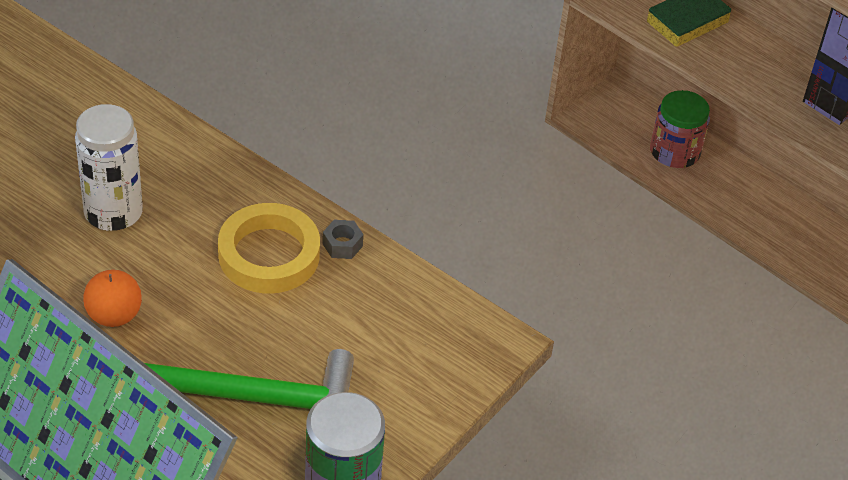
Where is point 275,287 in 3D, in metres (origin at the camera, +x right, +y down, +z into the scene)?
(-0.158, 0.051, 1.906)

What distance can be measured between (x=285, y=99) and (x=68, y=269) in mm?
1216

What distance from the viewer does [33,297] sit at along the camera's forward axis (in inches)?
66.55

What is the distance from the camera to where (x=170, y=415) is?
161.7 centimetres

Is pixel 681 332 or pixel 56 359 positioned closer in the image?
pixel 56 359

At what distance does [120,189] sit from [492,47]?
1414mm

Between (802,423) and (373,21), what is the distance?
1090mm

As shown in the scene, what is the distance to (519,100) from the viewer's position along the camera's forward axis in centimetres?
312.8

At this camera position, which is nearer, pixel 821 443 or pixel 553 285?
pixel 821 443

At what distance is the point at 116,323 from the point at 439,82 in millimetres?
1393

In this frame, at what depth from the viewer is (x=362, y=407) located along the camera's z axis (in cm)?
168.4

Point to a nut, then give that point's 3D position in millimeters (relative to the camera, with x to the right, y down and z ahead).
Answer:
[340,246], at (-90, 7, 1936)

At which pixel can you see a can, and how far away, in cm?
(344, 438), 166.0 cm

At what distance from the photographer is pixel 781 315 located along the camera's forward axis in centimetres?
283.9

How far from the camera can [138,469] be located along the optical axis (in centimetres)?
164.1

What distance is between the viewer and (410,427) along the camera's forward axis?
5.930 ft

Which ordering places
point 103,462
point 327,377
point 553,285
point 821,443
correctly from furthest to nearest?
point 553,285 → point 821,443 → point 327,377 → point 103,462

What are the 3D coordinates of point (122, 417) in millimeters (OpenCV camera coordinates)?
(-278, 163, 1646)

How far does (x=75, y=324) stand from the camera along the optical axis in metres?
1.667
